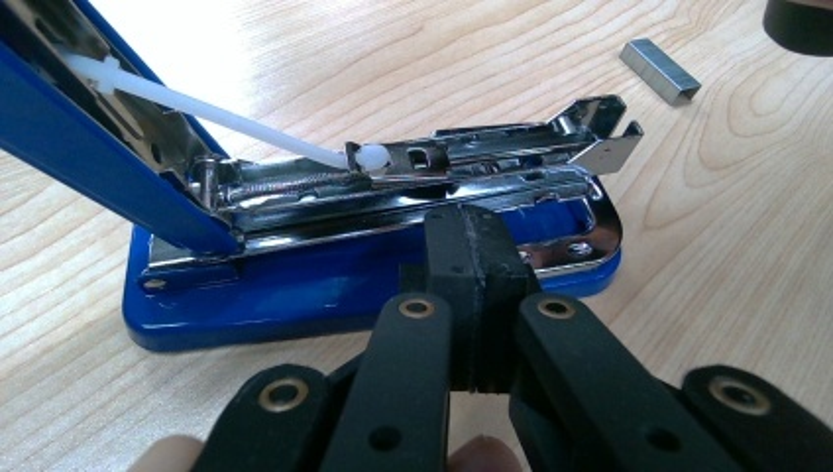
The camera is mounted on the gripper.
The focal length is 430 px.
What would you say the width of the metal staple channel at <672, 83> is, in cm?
1.4 centimetres
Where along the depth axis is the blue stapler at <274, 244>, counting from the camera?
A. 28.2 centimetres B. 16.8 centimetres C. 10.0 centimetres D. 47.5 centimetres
C
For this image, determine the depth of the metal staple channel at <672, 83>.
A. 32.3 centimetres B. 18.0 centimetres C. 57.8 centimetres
B
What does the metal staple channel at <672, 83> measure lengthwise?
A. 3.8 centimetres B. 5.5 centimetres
A
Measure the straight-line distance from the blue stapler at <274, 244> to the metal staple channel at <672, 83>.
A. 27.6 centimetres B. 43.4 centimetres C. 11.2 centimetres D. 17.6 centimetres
D
